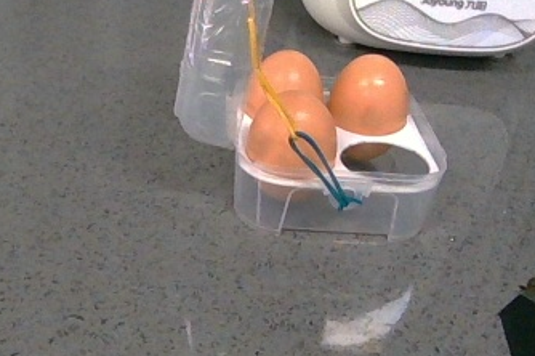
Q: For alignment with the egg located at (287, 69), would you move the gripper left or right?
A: right
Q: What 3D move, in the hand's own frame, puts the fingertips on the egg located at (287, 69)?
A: right: 4.3 centimeters / down: 5.3 centimeters / forward: 23.5 centimeters
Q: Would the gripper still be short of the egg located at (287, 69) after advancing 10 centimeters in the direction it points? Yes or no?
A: yes
